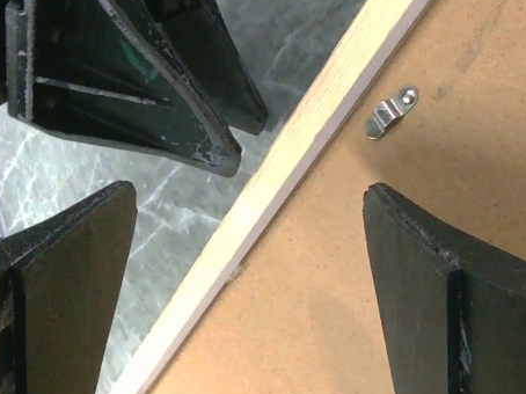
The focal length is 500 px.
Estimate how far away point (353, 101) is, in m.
0.17
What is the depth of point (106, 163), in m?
0.35
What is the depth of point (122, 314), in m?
0.33
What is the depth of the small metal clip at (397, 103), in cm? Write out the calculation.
True size: about 2.3 cm
Endpoints: (366, 133), (415, 87)
Size in the image = sqrt((415 - 366)^2 + (133 - 87)^2) = 67 px
Depth = focal length * true size / size in the image = 500 * 2.3 / 67 = 17.2 cm
